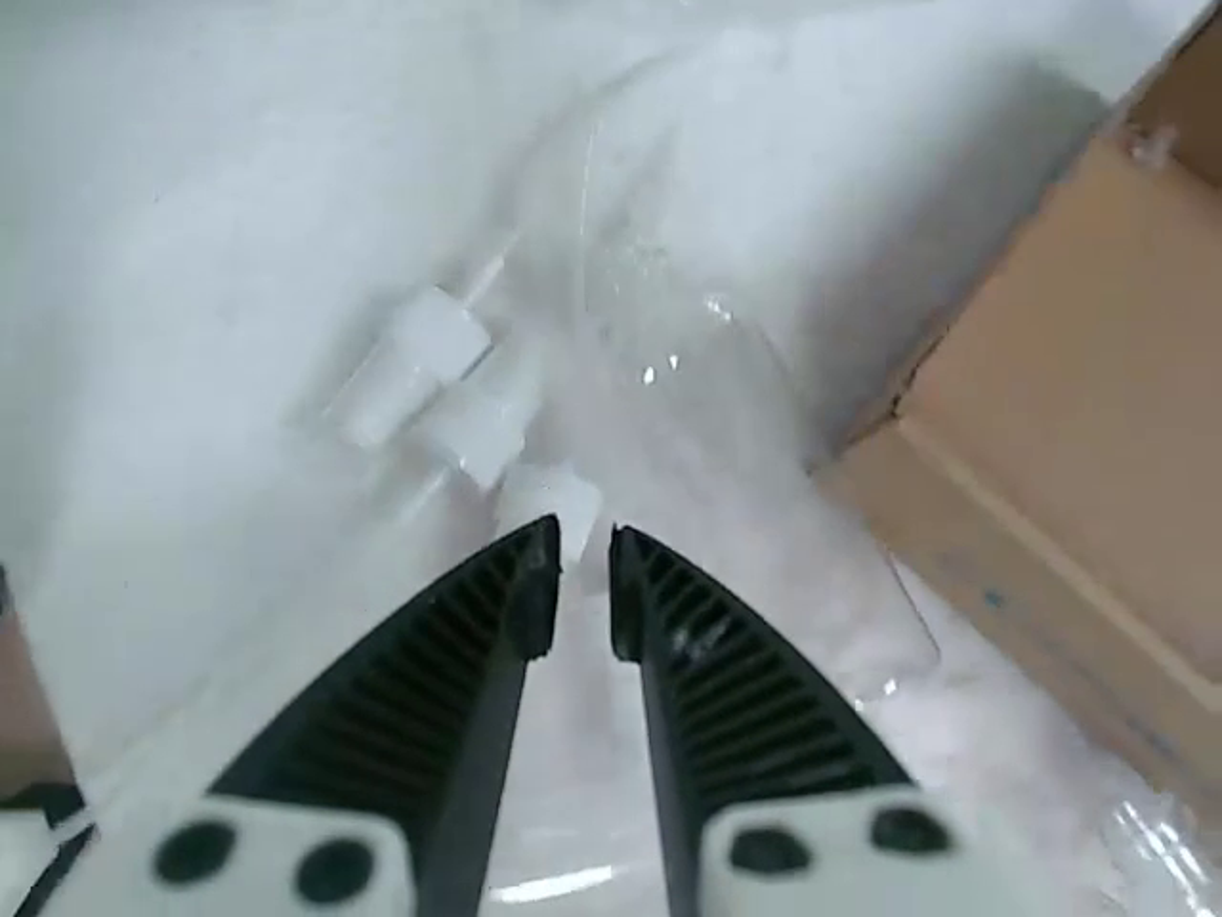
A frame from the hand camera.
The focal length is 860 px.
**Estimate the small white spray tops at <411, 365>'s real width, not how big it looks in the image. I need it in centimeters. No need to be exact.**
It measures about 2 cm.

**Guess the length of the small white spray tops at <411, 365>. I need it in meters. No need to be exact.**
Approximately 0.05 m.

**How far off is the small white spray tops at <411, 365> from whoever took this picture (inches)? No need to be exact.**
9 in.

